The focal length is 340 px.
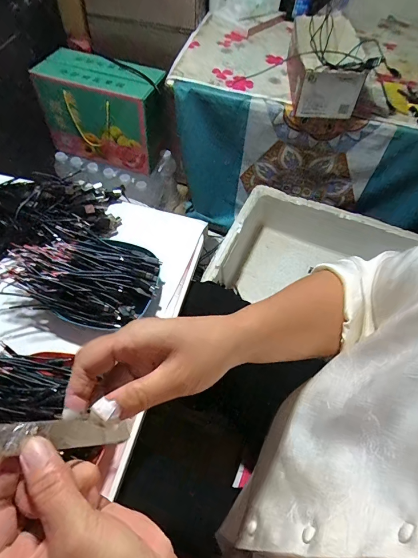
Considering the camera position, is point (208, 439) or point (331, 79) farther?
point (331, 79)

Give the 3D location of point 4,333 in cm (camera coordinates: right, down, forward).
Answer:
(-26.8, 7.1, 45.2)

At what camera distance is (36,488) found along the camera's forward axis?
183 mm

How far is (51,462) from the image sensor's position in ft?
0.634

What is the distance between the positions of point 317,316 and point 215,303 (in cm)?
22.2

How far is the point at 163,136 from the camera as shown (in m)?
1.031

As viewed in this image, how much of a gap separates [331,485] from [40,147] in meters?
1.101

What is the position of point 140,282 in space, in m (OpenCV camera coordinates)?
(-0.091, 0.005, 0.456)

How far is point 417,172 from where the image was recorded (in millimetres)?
840

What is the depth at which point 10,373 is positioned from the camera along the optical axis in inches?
14.55

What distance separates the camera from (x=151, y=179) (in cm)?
106.7

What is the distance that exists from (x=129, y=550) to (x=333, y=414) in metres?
0.182

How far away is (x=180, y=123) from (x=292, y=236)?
1.371ft

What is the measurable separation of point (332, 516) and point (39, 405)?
0.285m

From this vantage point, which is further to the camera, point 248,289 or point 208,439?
point 248,289

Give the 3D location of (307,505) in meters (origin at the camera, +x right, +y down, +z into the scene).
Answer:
(0.073, 0.169, 0.256)

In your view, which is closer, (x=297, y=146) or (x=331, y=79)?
(x=331, y=79)

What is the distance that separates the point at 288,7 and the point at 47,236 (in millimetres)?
898

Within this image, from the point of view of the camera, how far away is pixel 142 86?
2.828ft

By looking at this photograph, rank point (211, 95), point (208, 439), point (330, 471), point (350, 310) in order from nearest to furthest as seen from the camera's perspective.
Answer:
point (330, 471) < point (350, 310) < point (208, 439) < point (211, 95)

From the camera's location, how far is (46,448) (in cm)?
19.9

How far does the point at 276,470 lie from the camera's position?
1.014 ft

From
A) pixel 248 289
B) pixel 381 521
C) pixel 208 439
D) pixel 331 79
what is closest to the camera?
pixel 381 521
